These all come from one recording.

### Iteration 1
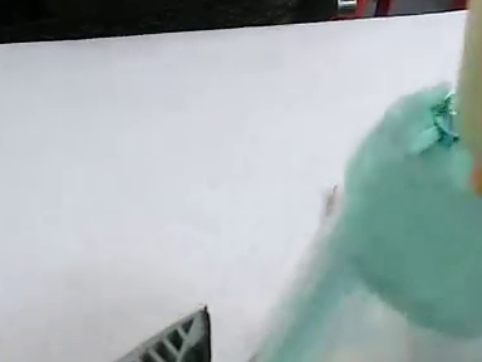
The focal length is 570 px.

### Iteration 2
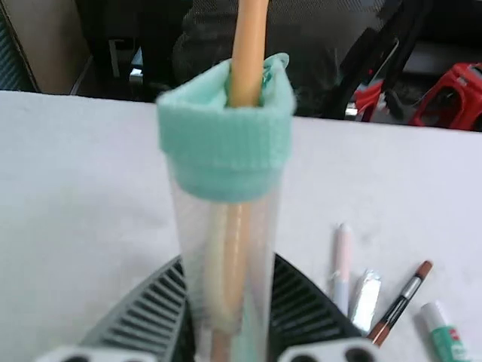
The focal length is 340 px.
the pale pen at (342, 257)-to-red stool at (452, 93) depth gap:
94.6 cm
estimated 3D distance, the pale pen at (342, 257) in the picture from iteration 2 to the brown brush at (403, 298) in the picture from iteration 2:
5.9 cm
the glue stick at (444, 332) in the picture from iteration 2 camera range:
27.1 cm
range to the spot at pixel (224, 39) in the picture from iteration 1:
48.2 cm
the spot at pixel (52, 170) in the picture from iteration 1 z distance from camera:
37.7 cm
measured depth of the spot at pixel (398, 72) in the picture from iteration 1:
46.5 cm
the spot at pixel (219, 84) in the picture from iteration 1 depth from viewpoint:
44.3 cm
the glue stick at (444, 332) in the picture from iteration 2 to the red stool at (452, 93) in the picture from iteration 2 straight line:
125.7 cm
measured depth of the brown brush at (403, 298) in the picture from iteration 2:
29.4 cm
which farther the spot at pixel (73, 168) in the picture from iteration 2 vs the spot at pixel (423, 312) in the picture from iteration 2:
The spot at pixel (73, 168) in the picture from iteration 2
